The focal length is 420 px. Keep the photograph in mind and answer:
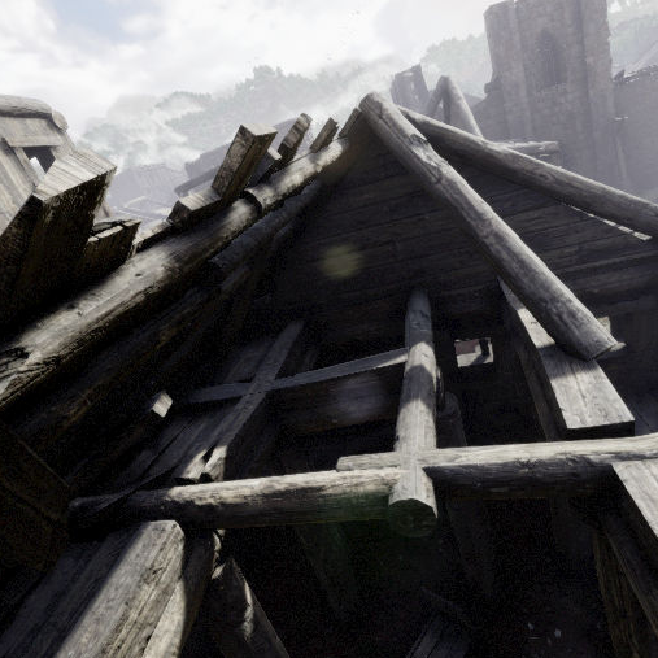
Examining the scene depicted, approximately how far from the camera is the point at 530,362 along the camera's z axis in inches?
200

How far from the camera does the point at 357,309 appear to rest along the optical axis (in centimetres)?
765

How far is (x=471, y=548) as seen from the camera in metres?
6.40

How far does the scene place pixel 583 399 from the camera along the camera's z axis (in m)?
3.68

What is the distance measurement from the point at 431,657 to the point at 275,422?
447cm

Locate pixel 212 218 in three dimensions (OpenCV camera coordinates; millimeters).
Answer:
(-762, -730, 2756)

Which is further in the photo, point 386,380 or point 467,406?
point 467,406

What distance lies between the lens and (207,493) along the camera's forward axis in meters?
4.03

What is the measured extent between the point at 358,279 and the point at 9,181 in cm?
744

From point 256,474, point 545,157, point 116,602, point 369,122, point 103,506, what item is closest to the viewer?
point 116,602

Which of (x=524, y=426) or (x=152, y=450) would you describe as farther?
(x=524, y=426)

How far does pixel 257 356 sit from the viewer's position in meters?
7.21

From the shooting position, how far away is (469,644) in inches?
251

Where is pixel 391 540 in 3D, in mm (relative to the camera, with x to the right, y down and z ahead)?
(1358, 4526, 8961)

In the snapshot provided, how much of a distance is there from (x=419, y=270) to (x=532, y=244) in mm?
1881

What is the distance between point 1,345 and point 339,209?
20.3 feet

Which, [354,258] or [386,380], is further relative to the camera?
[354,258]

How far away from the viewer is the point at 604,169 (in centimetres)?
2450

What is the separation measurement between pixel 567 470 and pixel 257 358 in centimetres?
504

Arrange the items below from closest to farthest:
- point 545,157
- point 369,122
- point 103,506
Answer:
point 103,506, point 369,122, point 545,157

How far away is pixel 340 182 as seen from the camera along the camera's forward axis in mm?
6864

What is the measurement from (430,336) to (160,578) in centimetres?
401

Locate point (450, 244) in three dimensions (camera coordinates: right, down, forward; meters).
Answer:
(2.09, -1.45, 6.96)
